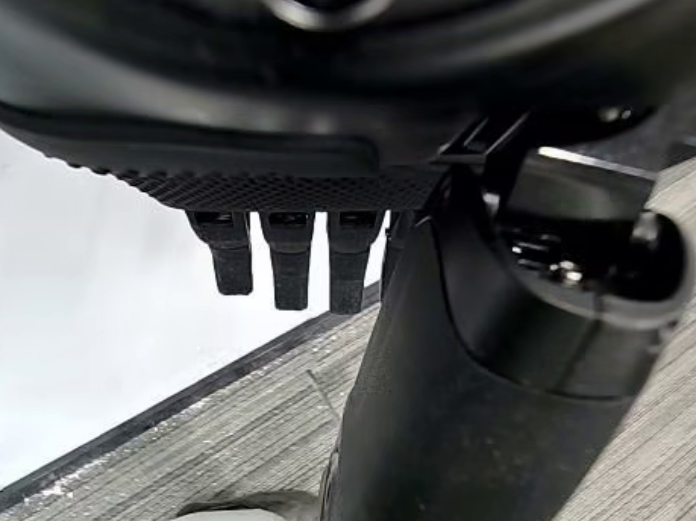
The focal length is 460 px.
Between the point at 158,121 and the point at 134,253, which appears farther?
the point at 134,253

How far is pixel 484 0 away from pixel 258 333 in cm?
53.7

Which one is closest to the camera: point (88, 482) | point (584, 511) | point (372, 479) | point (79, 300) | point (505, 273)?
point (505, 273)

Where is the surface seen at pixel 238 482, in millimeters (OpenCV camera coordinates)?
(-133, 269, 532)

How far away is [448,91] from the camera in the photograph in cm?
5.4

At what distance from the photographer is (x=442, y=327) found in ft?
0.200

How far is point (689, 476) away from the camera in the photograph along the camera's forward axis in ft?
2.289

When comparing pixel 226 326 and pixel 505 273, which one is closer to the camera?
pixel 505 273

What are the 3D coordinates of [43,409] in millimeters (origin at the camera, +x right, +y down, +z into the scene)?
(-303, 148, 428)

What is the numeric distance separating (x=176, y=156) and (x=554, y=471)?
6.8 cm

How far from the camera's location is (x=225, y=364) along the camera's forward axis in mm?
562

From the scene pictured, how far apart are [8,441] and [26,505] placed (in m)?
0.097

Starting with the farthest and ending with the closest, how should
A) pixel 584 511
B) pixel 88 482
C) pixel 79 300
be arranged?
pixel 584 511, pixel 88 482, pixel 79 300

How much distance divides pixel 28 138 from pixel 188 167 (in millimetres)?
21

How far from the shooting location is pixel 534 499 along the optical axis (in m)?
0.068

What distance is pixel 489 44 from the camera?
0.166 ft

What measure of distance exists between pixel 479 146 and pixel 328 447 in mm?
578

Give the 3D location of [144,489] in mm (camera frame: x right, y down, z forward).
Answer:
(-238, 268, 505)

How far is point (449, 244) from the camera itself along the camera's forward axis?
0.060 meters

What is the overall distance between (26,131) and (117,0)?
24mm

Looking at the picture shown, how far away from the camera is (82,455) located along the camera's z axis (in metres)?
0.481

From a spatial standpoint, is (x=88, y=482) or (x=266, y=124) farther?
(x=88, y=482)

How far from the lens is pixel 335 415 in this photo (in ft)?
1.943
